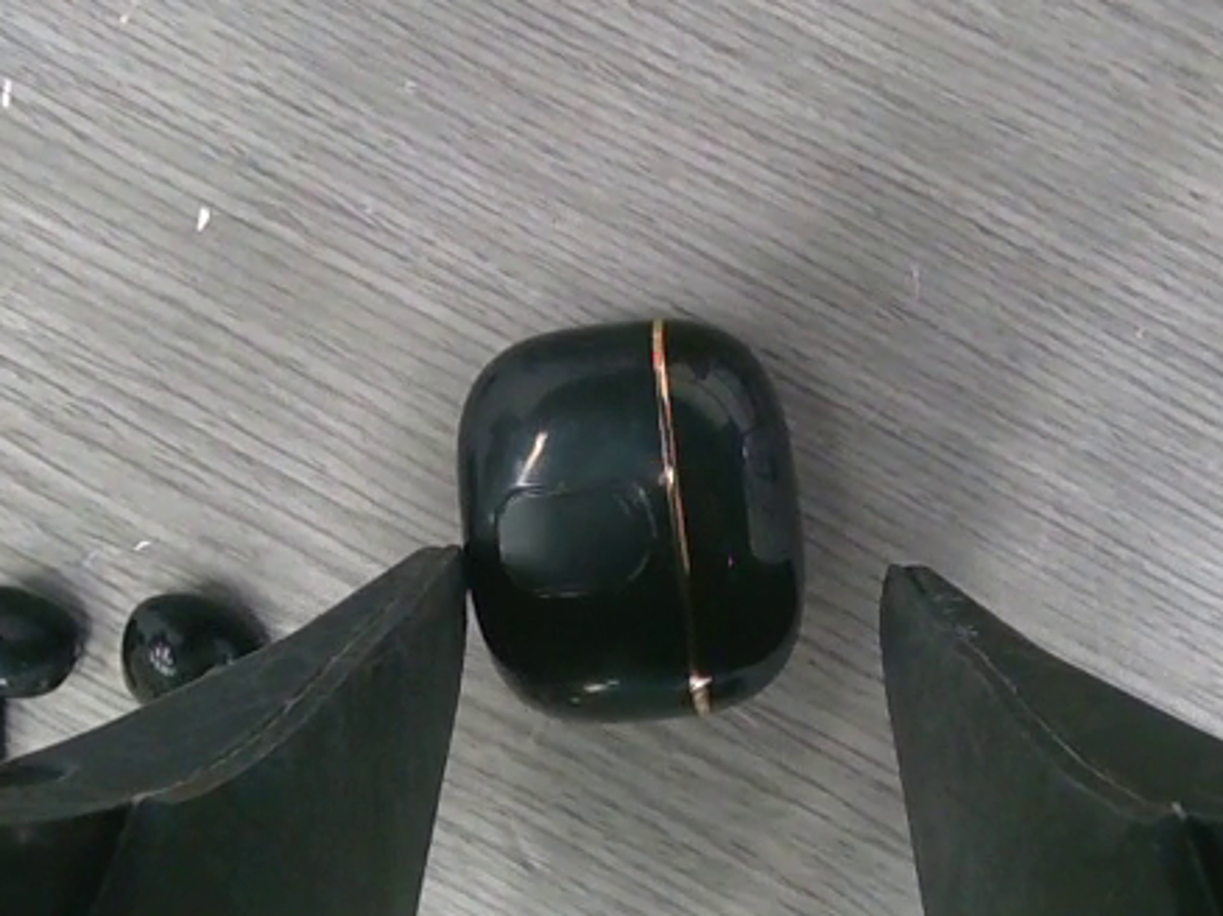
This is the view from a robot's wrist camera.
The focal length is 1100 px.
Tell me the width of the glossy black oval charging case in the real world.
(a) 2.6 cm (b) 4.2 cm

b

From the camera, how far is the glossy black oval charging case?
(a) 20.5 cm (b) 13.2 cm

b

How far does the tiny black earbud located at x=177, y=638 lie from the point of view of this shot?
(a) 7.5 cm (b) 31.4 cm (c) 64.3 cm (d) 15.3 cm

d

